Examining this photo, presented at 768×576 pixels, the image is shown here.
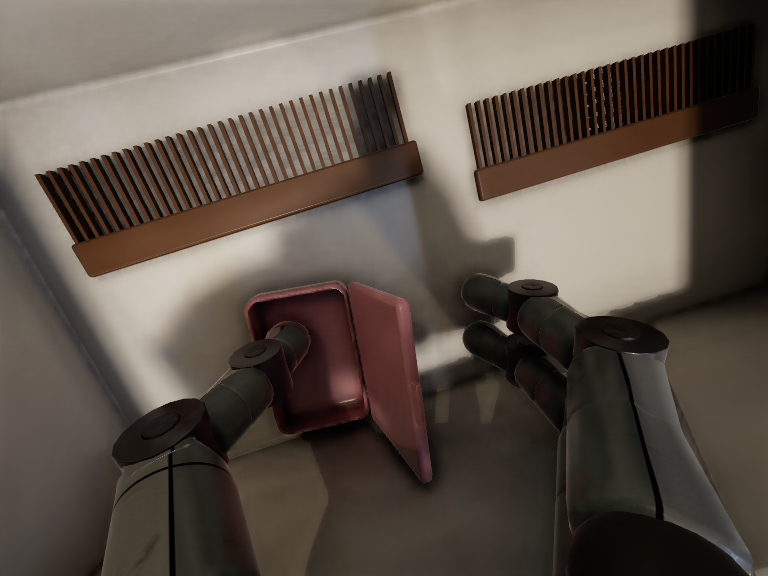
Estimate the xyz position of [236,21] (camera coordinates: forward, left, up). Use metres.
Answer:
(0.096, 0.051, 0.091)

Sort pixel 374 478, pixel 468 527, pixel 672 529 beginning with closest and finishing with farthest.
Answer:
pixel 672 529 → pixel 468 527 → pixel 374 478

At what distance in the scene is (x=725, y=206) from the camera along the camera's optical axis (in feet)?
0.51

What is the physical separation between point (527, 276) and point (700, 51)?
0.13m

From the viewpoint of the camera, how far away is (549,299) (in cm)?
8.9

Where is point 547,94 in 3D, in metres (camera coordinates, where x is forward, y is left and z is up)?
(0.127, -0.074, 0.087)

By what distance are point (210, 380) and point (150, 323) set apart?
0.123 feet

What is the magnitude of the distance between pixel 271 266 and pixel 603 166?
170 mm

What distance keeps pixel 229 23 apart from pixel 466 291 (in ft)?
0.42

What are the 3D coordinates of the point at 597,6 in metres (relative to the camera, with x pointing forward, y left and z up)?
(0.124, -0.094, 0.124)

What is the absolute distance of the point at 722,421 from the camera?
0.327 feet

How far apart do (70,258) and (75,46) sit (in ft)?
0.26

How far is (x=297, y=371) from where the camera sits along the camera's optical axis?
0.463 feet

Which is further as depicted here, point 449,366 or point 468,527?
point 449,366

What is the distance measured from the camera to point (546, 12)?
0.399 ft

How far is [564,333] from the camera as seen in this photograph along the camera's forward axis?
0.250ft

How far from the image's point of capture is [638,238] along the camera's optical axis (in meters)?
0.15

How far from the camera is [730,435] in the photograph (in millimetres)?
95

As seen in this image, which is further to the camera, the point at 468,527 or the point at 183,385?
the point at 183,385

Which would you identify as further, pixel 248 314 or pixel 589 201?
pixel 589 201

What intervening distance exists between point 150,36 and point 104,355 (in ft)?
0.43

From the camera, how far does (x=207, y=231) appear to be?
120 mm

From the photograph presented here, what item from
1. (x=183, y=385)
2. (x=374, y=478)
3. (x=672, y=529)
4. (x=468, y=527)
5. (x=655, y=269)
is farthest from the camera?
(x=655, y=269)
